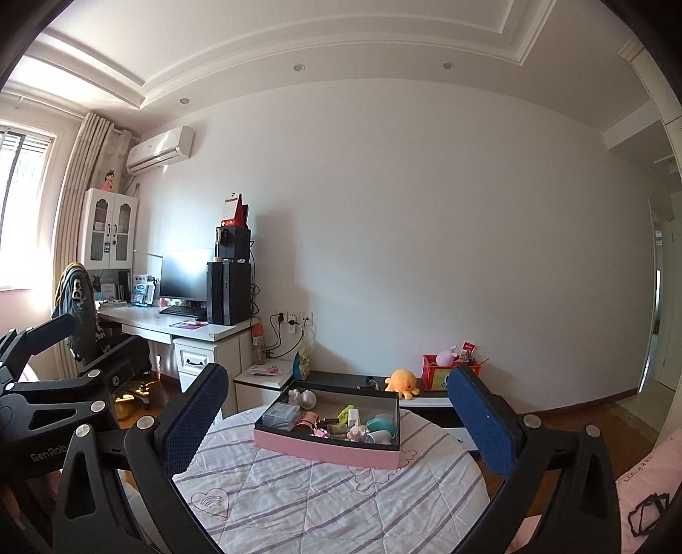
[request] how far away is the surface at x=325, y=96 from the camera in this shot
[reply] 1.60 m
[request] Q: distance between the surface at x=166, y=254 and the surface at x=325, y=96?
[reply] 1.71 m
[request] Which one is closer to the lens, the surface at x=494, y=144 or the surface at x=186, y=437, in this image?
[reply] the surface at x=186, y=437
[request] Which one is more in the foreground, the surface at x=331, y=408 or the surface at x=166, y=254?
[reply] the surface at x=331, y=408
